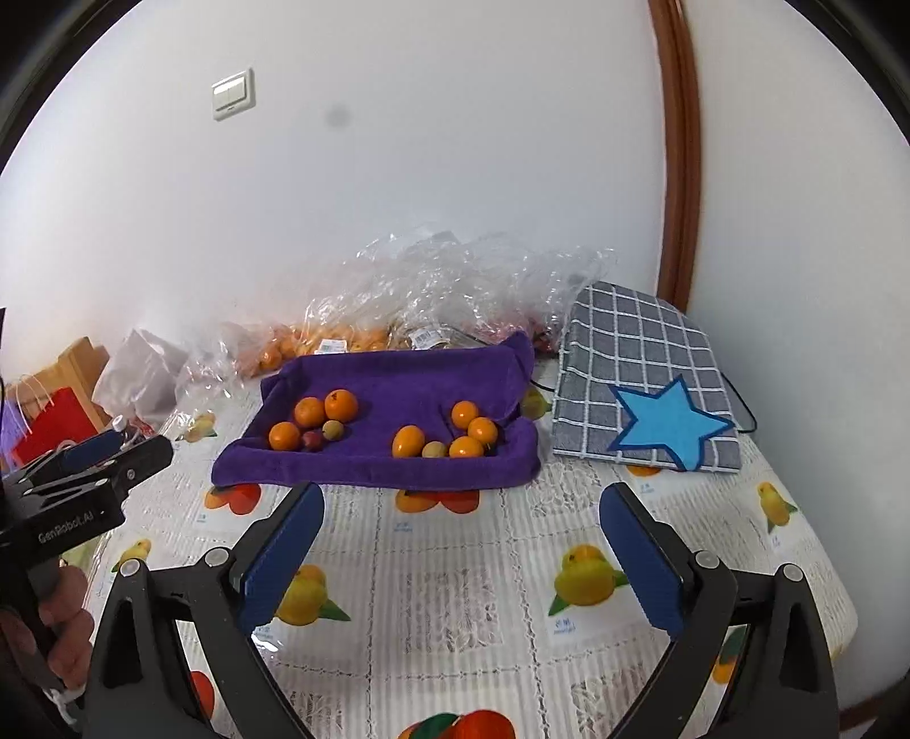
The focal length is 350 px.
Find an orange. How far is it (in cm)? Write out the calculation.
Pixel: (339, 401)
Endpoints: (324, 400), (358, 410)
Span in the image = sqrt((358 - 324)^2 + (410 - 400)^2) = 35 px
True span ≈ 4.4 cm
Distance from the camera = focal length * true span / span in the image = 350 * 4.4 / 35 = 44.0 cm
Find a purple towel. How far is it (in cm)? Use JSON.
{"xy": [399, 388], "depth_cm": 48.0}
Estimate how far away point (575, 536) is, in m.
0.286
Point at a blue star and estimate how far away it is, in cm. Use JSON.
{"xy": [668, 422], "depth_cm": 35.8}
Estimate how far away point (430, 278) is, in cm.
54.7
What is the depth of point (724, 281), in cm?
46.7
